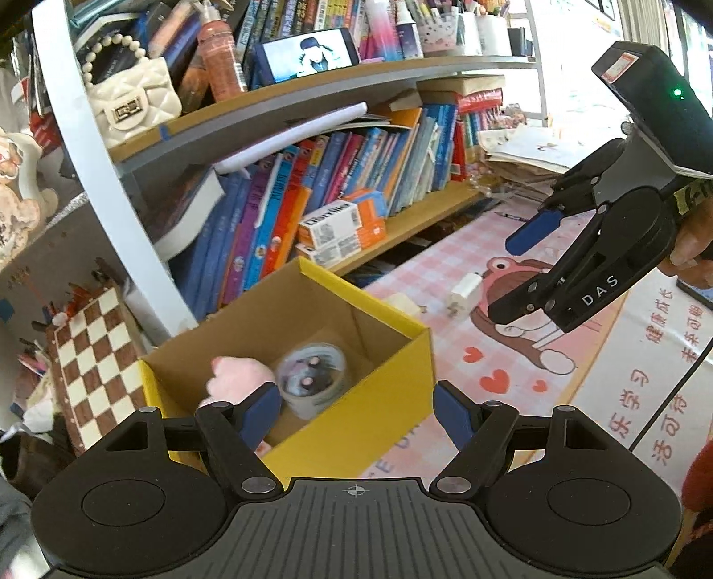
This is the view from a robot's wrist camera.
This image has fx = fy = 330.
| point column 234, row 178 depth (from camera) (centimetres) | 43.0 |
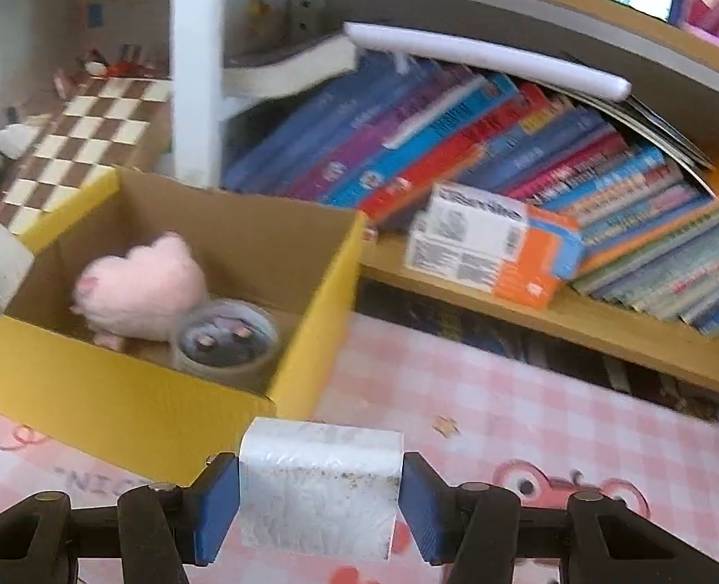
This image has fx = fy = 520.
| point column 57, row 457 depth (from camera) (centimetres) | 30.7 |
